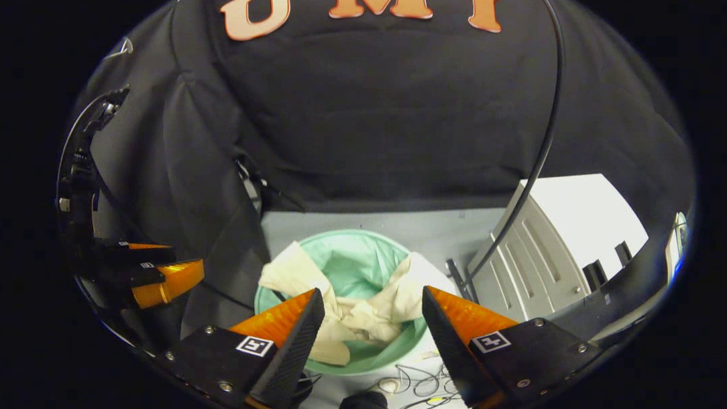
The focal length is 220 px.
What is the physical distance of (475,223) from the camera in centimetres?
106.2

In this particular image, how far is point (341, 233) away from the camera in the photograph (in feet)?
1.856

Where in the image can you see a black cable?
(548, 139)

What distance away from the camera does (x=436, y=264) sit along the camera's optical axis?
3.091 ft

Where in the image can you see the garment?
[367,316]

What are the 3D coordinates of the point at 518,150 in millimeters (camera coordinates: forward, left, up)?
(854, -792, 305)

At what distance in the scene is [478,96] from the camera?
0.686 metres

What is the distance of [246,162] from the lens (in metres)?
0.903

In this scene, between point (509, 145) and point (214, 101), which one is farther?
point (509, 145)

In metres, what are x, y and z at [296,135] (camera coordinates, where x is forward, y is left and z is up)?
(0.855, 0.296, 0.340)

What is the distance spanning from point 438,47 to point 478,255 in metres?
0.941

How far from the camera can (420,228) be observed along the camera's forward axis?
109.8 cm

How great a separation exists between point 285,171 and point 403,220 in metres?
0.691

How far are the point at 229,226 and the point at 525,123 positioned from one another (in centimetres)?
157.0

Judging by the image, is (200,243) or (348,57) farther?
(200,243)

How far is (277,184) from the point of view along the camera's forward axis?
1.050 metres

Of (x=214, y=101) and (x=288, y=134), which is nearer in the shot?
(x=214, y=101)

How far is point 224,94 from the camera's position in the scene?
0.597 metres

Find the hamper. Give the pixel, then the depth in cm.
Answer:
(357, 262), 61.6 cm

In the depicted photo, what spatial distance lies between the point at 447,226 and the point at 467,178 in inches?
12.22

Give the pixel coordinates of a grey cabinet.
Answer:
(561, 244)
